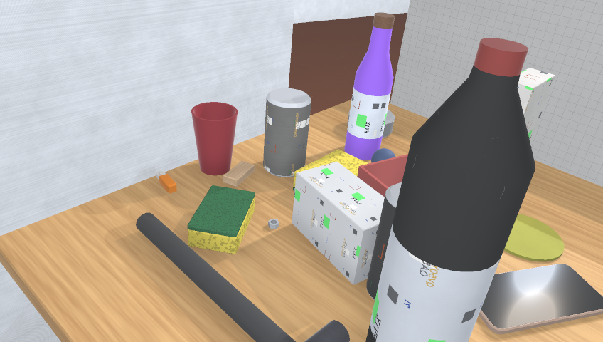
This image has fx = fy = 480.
Prompt: Let me know the depth of the bottle at pixel 456,205.
[1] 32.7 cm
[2] 19.6 cm
[3] 11.7 cm
Response: 1

Prompt: How far away from the viewer does the coaster at pixel 534,240 sit?
[1] 42.9 cm
[2] 64.6 cm
Response: 2

Prompt: Is it the spot at 232,178 or the spot at 338,288 that's closer to the camera?
[1] the spot at 338,288
[2] the spot at 232,178
Response: 1

Prompt: Estimate the camera's range to the block at pixel 238,173.
[1] 32.8 cm
[2] 71.1 cm
Response: 2

